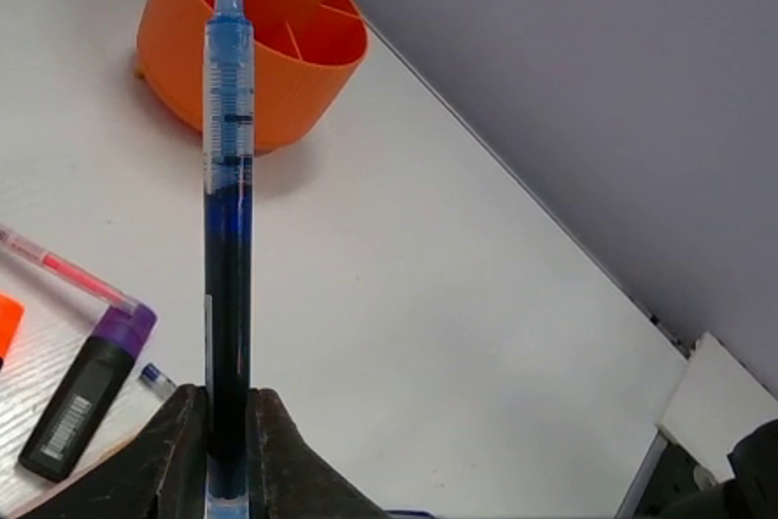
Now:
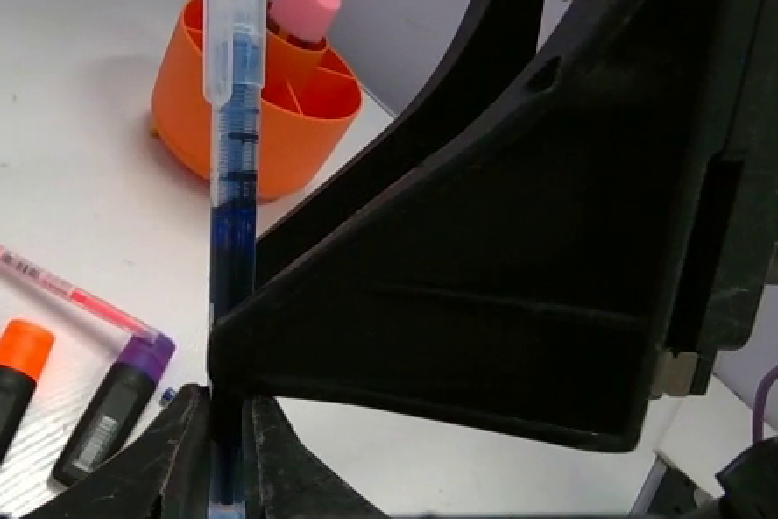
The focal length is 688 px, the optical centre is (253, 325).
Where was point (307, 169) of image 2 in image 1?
[306, 119]
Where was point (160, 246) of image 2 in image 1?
[143, 203]
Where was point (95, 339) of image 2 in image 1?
[69, 309]
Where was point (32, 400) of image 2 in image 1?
out of view
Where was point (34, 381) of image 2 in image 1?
[0, 358]
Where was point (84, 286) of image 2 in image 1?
[58, 251]
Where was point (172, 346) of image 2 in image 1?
[153, 317]
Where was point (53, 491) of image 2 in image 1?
[24, 480]
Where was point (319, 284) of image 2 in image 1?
moved
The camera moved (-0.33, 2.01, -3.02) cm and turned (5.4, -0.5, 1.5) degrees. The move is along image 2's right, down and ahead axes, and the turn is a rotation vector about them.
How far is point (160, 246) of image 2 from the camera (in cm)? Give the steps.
In image 1: (143, 203)
Lens distortion: small
With the camera's turn undone = (143, 203) rotated by (-5.4, 0.5, -1.5) degrees = (148, 272)
Disparity in y = 272 − 246 = 26 px
Pixels from centre = 272 − 325 = -53 px
Depth = (focal length × move down − pixels from centre × move ahead) / disparity = (688 × 2.01 − (-53) × (-3.02)) / 26 = (1382.88 − 160.06) / 26 = 1222.82 / 26 = 47.0 cm
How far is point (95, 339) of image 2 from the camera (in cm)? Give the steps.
In image 1: (69, 309)
Lens distortion: small
With the camera's turn undone = (69, 309) rotated by (-5.4, 0.5, -1.5) degrees = (75, 379)
Disparity in y = 379 − 339 = 40 px
Pixels from centre = 379 − 325 = 54 px
Depth = (focal length × move down − pixels from centre × move ahead) / disparity = (688 × 2.01 − 54 × (-3.02)) / 40 = (1382.88 − (-163.08)) / 40 = 1545.96 / 40 = 38.6 cm
